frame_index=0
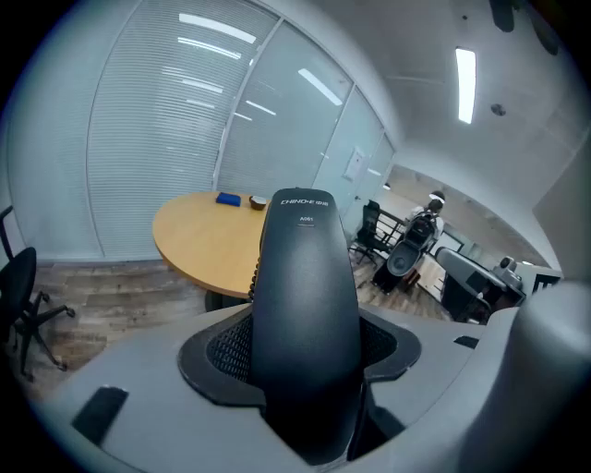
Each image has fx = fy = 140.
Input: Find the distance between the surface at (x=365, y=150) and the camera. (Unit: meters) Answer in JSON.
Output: {"answer_m": 1.78}
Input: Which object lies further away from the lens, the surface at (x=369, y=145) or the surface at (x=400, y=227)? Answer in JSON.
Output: {"answer": "surface at (x=400, y=227)"}
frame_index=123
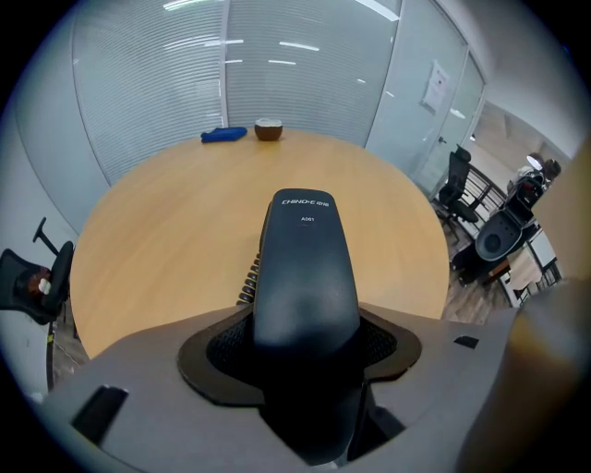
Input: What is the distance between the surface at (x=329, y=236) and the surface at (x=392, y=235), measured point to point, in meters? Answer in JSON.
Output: {"answer_m": 0.15}
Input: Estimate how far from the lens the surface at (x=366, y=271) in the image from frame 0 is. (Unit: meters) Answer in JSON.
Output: {"answer_m": 2.22}
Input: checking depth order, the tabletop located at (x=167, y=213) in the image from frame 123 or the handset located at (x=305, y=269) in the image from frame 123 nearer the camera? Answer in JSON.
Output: {"answer": "handset"}
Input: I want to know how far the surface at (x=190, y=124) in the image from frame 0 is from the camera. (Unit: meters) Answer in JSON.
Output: {"answer_m": 0.66}
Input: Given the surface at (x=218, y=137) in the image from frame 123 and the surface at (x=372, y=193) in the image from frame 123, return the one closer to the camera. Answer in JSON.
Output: {"answer": "surface at (x=372, y=193) in the image from frame 123"}
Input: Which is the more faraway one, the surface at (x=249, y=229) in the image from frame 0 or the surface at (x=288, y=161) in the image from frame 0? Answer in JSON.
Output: {"answer": "surface at (x=288, y=161) in the image from frame 0"}
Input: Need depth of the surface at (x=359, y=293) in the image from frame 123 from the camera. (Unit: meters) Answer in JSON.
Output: {"answer_m": 0.13}
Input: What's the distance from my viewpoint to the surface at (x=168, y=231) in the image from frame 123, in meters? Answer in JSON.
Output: {"answer_m": 0.15}
